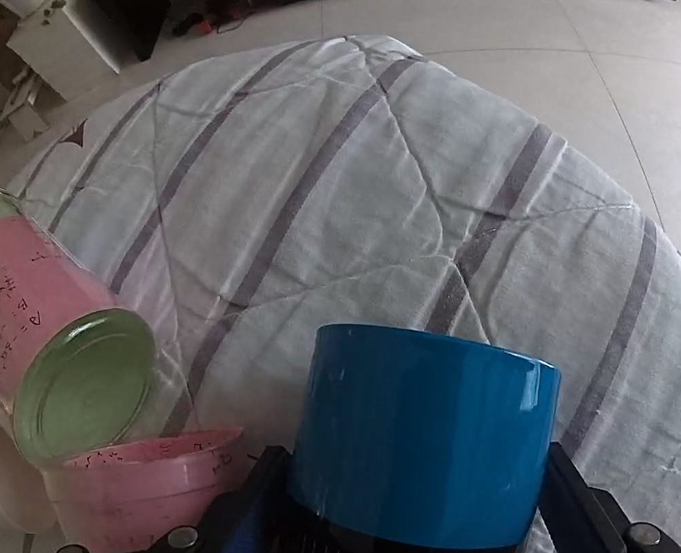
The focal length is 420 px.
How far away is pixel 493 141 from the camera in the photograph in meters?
0.157

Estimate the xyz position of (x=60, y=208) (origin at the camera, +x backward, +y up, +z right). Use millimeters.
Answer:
(-200, 45, -160)

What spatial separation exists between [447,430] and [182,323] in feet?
0.398

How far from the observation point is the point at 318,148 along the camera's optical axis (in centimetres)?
17.0

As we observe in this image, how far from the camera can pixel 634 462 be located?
104 millimetres

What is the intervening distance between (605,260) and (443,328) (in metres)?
0.065

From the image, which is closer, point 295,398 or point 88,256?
point 295,398

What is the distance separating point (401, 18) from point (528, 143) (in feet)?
4.041

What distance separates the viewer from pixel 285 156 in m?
0.172

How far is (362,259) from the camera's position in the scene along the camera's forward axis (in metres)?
0.151

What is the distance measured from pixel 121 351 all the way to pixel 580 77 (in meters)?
1.236

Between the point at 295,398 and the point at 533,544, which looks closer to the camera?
the point at 533,544

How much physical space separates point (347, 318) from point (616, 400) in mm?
97

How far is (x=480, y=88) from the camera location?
179mm

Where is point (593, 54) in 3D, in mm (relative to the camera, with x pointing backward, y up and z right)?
(-969, 701, 699)

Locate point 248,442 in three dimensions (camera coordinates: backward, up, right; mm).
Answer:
(-141, -58, -35)

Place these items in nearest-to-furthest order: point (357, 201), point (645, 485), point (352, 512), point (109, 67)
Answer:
1. point (352, 512)
2. point (645, 485)
3. point (357, 201)
4. point (109, 67)

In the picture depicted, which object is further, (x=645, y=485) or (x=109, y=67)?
(x=109, y=67)

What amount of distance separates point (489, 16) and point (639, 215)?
4.144ft

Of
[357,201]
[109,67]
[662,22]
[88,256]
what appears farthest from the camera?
[109,67]

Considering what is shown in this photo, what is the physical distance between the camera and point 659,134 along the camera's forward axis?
85.6 cm

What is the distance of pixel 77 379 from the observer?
0.119 m

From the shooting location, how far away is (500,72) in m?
0.993
